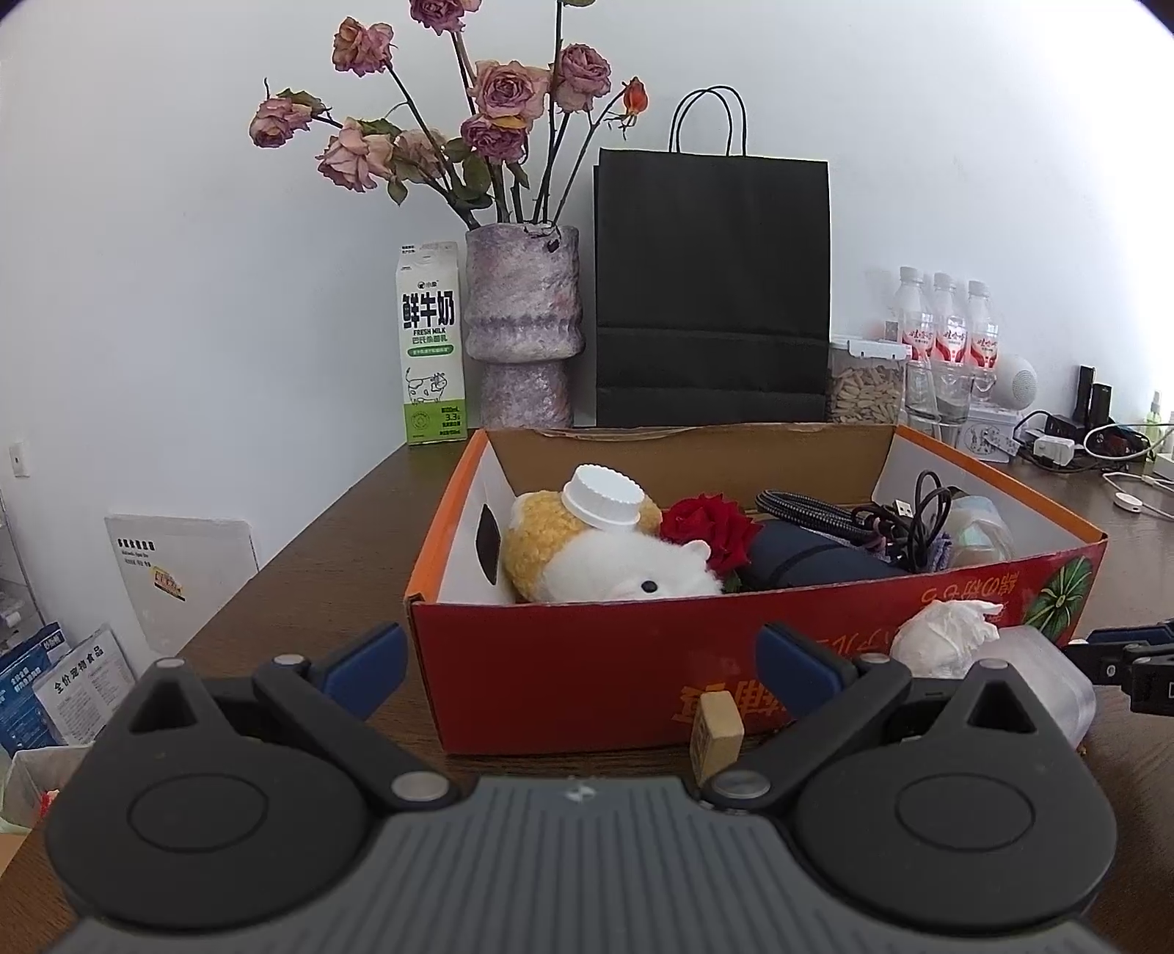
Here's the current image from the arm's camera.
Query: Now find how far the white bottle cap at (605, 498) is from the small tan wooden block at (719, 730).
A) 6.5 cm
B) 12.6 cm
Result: B) 12.6 cm
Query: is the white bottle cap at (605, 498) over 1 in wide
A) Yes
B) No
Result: A) Yes
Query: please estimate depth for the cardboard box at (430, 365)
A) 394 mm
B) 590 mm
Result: B) 590 mm
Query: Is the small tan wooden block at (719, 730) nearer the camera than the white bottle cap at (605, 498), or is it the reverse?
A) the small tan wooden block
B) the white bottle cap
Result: A) the small tan wooden block
